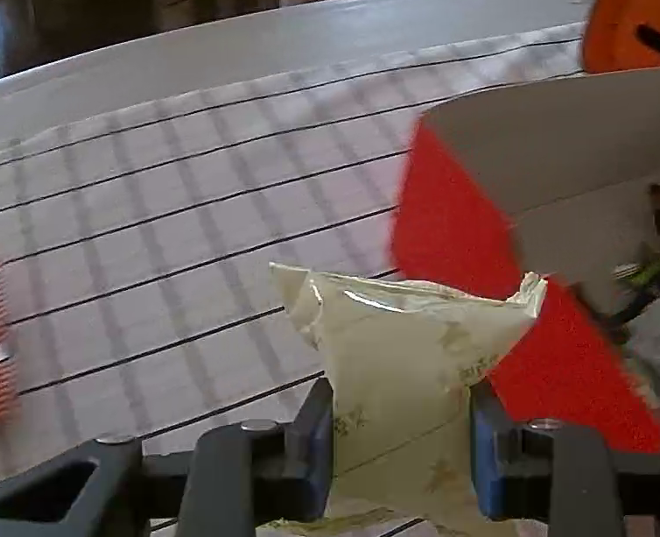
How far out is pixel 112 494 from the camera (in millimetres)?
81

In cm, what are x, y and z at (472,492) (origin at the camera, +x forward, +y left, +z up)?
(13.6, -3.0, -4.9)

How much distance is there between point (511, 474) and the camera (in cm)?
9.5

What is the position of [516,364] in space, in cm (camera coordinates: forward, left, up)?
(30.5, -8.9, -4.7)

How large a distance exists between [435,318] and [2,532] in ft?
0.331

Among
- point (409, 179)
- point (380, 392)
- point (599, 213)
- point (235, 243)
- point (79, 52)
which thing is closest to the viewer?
point (380, 392)

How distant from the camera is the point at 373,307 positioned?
147 mm

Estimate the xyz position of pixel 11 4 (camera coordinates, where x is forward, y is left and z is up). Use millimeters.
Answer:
(2038, 1177, 926)

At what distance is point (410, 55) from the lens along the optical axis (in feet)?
1.834

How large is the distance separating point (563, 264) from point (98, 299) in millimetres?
294

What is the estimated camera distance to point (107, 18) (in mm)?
1896

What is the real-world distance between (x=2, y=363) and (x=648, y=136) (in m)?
0.454

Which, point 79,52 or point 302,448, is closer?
point 302,448

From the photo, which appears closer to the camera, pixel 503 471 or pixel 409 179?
pixel 503 471

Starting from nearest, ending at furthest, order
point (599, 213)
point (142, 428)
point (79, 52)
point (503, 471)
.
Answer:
point (503, 471), point (142, 428), point (599, 213), point (79, 52)

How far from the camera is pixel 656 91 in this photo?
1.329 feet

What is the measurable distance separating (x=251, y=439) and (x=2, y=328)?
31.0cm

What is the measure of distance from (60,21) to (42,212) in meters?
1.729

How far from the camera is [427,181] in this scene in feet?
1.111

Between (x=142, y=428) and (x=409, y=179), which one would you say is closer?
(x=142, y=428)

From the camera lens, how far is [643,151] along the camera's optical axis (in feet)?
1.473

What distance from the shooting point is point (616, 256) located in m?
0.421

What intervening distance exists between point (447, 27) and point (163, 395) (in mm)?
448
